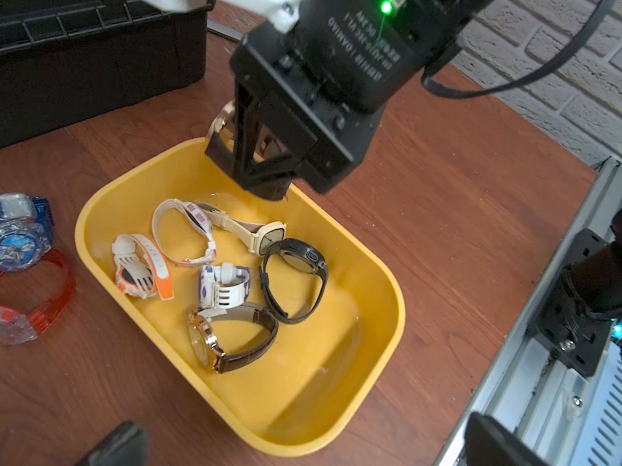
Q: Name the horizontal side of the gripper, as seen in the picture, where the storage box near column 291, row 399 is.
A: Left
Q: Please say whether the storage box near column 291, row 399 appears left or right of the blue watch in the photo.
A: Right
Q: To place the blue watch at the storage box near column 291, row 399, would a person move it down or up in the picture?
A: Down
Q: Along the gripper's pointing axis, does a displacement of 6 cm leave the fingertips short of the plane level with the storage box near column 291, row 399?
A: Yes
